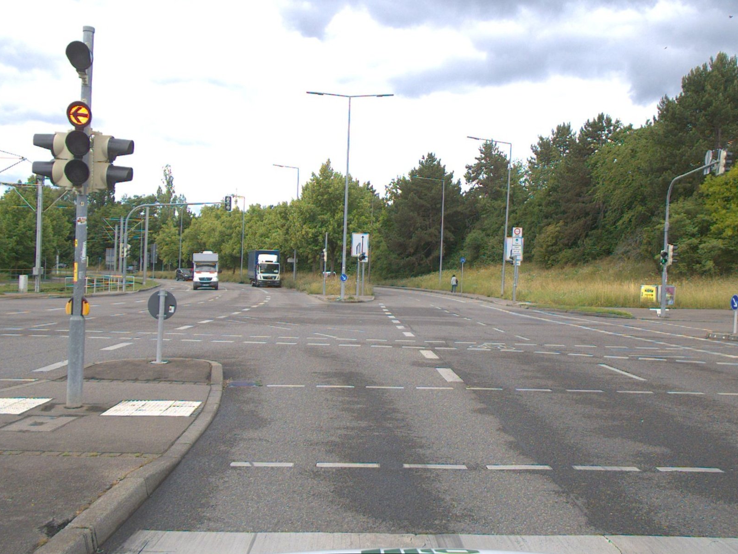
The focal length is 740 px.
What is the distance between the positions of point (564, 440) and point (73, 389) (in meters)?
5.93

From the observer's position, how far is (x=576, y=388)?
34.2 ft

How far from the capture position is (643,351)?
1598cm

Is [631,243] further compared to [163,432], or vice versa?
[631,243]

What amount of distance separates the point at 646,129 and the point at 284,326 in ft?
176

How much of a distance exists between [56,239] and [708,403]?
8042cm

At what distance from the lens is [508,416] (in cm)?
807

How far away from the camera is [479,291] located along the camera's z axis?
64.9 metres

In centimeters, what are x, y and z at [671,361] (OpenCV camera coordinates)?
(568, 151, 1391)

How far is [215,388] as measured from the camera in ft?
31.5

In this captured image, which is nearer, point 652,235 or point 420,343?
point 420,343

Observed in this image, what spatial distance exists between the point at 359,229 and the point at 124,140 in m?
53.8

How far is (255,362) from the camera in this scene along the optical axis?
12.7 m

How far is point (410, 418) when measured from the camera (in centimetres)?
787

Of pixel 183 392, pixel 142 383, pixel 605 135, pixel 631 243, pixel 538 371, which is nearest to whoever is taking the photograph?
pixel 183 392

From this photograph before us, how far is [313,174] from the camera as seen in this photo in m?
62.7

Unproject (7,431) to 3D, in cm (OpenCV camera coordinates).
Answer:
(-329, 134, 684)

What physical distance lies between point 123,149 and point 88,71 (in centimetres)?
83

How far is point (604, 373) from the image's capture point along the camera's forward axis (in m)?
12.1

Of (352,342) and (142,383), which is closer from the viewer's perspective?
(142,383)

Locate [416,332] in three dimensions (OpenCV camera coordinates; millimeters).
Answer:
(1314, 1468, 20745)

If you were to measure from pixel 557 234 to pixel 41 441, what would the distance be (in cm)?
6767

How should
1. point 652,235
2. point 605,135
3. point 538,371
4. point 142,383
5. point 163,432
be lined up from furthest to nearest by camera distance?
point 605,135
point 652,235
point 538,371
point 142,383
point 163,432
